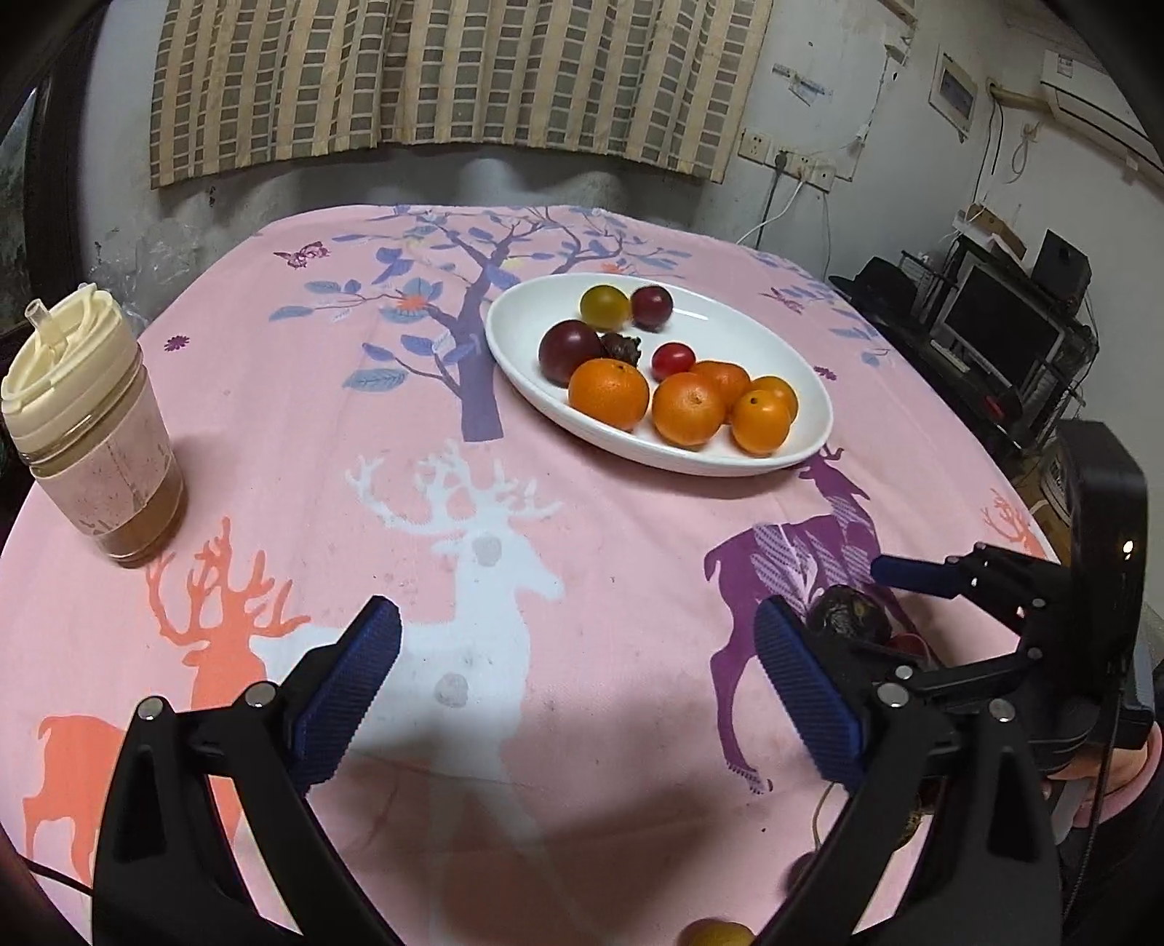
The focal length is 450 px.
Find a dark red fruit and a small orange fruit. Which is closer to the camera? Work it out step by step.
Dark red fruit: at (572, 343), depth ≈ 26.5 cm
Small orange fruit: at (608, 388), depth ≈ 23.7 cm
Comparison: 23.7 < 26.5
Answer: small orange fruit
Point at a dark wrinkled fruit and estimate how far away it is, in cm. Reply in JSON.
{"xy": [620, 346], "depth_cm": 27.7}
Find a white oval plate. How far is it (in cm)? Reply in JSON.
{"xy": [721, 333], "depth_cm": 37.9}
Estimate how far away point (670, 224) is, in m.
1.04
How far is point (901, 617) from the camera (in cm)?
20.6
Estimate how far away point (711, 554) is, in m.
0.22
